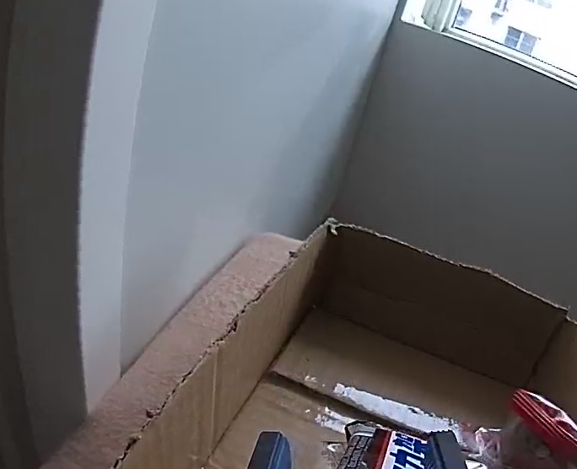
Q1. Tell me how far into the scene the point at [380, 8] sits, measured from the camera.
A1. About 61 centimetres.

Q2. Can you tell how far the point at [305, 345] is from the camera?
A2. About 30 centimetres.

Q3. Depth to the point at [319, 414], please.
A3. About 25 centimetres.

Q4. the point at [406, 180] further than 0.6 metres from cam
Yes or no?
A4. Yes.

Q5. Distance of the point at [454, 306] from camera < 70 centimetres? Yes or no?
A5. Yes.

